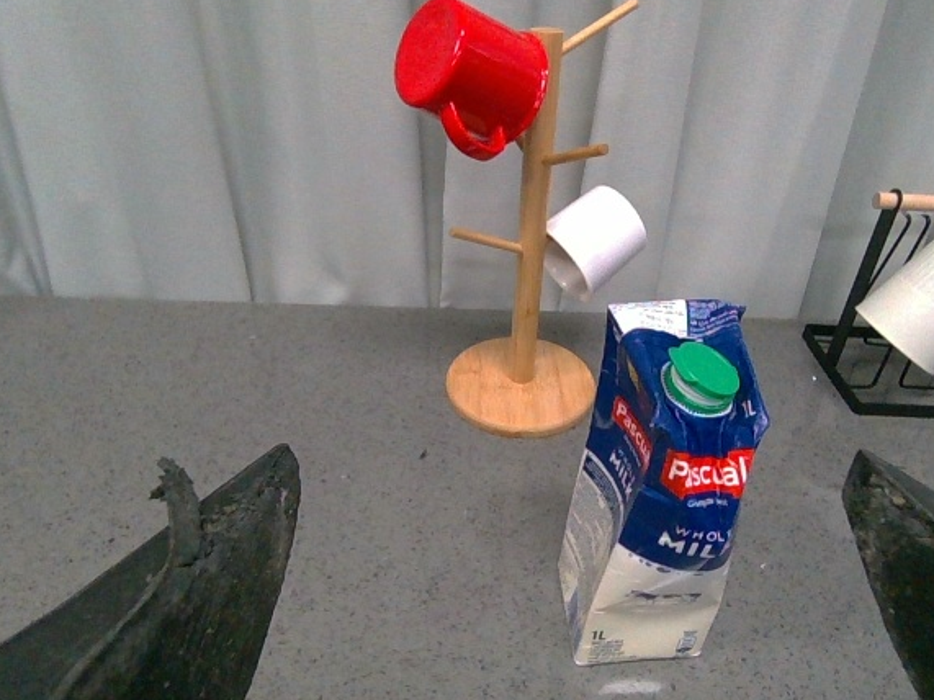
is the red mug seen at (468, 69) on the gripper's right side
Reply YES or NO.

NO

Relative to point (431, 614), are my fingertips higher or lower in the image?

higher

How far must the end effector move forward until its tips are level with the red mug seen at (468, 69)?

0.32 m

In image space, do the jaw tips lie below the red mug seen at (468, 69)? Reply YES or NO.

YES

